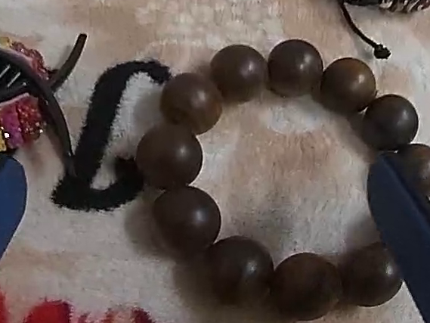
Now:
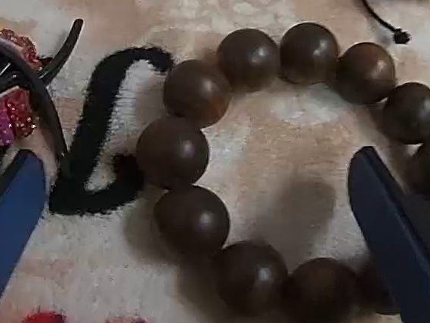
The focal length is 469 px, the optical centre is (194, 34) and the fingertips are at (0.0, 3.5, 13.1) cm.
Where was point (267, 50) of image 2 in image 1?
[256, 64]
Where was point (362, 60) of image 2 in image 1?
[344, 73]
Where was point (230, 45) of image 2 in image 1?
[222, 59]
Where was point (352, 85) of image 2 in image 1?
[334, 97]
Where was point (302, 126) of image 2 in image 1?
[288, 134]
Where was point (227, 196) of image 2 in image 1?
[219, 196]
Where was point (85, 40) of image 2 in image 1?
[89, 53]
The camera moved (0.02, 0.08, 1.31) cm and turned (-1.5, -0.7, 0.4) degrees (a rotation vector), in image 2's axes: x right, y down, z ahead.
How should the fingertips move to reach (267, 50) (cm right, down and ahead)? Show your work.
In image 1: (256, 64)
Lens distortion: small
Without the rotation = (256, 64) rotated by (1.5, 0.7, -0.4) degrees = (262, 51)
Parallax in x = 262 - 267 = -5 px, too small to triangulate
Depth by eye ≈ 13.6 cm
Right of the camera = (x - centre x) * depth / focal length = (267 - 194) * 13.6 / 469 = 2.1 cm
Down from the camera = (y - centre y) * depth / focal length = (50 - 34) * 13.6 / 469 = 0.5 cm
From the fingertips = (right, down, depth) - fingertips = (2.1, 0.5, 13.6) - (0.0, 3.5, 13.1) = (2.1, -3.0, 0.5) cm
Between the fingers? no
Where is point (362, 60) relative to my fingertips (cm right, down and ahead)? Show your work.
In image 1: (344, 73)
Lens distortion: too large to triangulate
Depth by eye ≈ 13.7 cm
Right of the camera ≈ 5.2 cm
Down from the camera ≈ 0.8 cm
From the fingertips = (right, down, depth) - fingertips = (5.2, 0.8, 13.7) - (0.0, 3.5, 13.1) = (5.2, -2.7, 0.6) cm
Between the fingers? no
